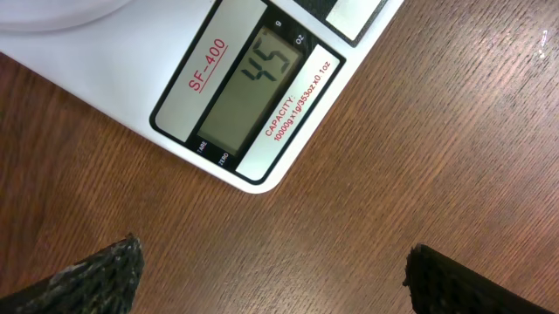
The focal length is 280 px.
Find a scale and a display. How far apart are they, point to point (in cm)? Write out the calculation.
Scale: at (220, 74), depth ≈ 11.5 cm
Display: at (271, 60), depth ≈ 11.6 cm
Offset in the image plane ≈ 2.1 cm
Depth offset = 11.6 - 11.5 = 0.1 cm
Total distance = √(offset in the image plane² + depth offset²) = √(2.1² + 0.1²) = 2.1 cm
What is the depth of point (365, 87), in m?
0.138
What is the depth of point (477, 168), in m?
0.150
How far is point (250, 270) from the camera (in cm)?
15.8
